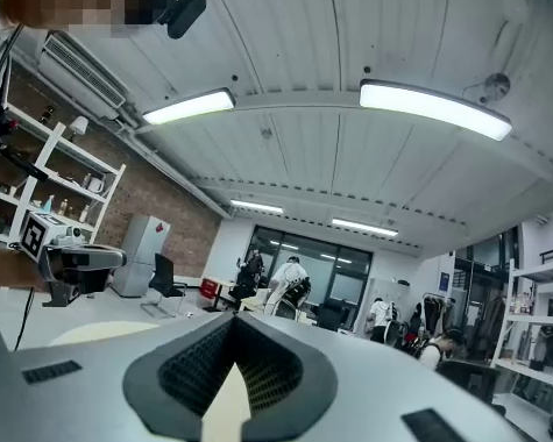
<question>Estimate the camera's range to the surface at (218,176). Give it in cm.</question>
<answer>373.7 cm</answer>
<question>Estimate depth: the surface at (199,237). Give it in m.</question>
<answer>4.748 m</answer>
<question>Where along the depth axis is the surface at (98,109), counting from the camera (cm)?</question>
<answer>143.8 cm</answer>
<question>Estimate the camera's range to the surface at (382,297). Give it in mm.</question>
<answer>3835 mm</answer>
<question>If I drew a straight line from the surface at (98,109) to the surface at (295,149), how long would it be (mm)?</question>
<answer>2899 mm</answer>
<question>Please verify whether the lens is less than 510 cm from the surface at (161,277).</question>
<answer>Yes</answer>
